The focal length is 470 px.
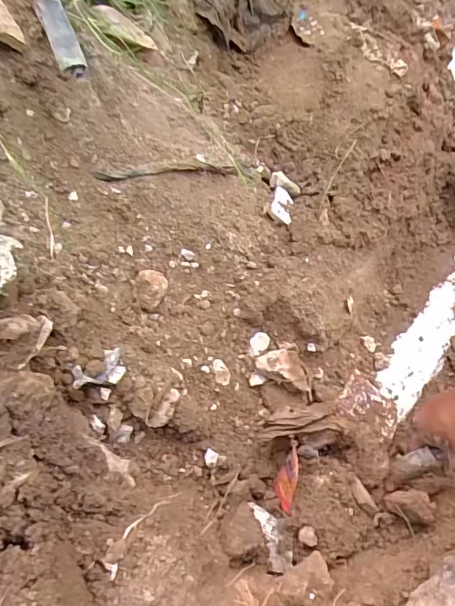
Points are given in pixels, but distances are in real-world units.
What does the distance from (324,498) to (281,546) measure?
0.062m

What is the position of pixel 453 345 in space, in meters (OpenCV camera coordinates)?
(0.332, 0.062, 0.688)

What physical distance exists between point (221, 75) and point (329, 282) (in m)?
0.318

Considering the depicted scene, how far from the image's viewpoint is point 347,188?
66.3 centimetres

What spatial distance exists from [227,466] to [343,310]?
0.281 m

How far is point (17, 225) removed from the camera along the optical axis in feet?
1.423

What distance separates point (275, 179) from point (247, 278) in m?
0.186

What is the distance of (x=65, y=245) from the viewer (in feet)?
1.499

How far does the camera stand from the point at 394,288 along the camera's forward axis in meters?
0.723

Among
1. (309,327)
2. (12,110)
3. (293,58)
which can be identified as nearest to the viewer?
(12,110)

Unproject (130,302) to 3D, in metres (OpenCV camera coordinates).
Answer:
(-0.101, 0.000, 0.494)

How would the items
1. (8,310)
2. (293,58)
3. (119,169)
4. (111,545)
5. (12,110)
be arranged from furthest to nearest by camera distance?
(293,58) → (119,169) → (12,110) → (8,310) → (111,545)

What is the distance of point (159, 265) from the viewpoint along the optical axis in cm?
51.2

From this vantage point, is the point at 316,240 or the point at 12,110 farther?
the point at 316,240

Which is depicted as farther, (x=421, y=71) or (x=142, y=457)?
(x=421, y=71)

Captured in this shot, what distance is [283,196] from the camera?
62.6 centimetres

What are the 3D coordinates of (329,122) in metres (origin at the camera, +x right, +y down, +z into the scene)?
(0.148, -0.263, 0.683)

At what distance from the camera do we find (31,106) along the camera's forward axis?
438 millimetres

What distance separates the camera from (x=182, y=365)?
49.1 cm

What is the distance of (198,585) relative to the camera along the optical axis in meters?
0.359

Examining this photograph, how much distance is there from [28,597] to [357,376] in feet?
1.612

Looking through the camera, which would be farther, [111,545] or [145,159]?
[145,159]

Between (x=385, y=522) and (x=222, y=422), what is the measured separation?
193 millimetres
